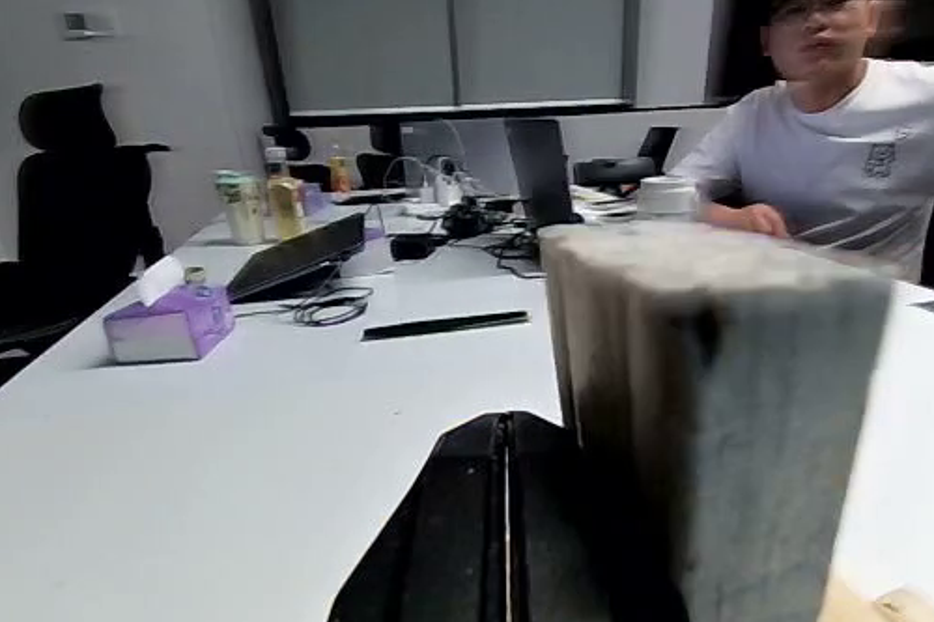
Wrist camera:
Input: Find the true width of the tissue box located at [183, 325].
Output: 68 mm
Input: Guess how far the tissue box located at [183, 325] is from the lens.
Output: 620 mm
